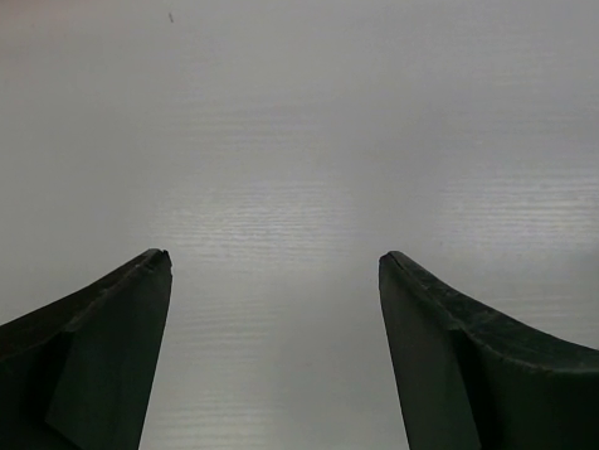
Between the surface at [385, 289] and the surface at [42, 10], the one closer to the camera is the surface at [385, 289].
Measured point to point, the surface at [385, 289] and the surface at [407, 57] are 196mm apart.
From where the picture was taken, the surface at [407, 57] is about 291mm away.
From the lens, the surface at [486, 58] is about 287mm away.
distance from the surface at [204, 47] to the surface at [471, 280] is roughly 212mm
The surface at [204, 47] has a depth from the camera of 302mm.
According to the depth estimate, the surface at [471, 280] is 279mm from the camera.
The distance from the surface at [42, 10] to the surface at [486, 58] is 283mm.
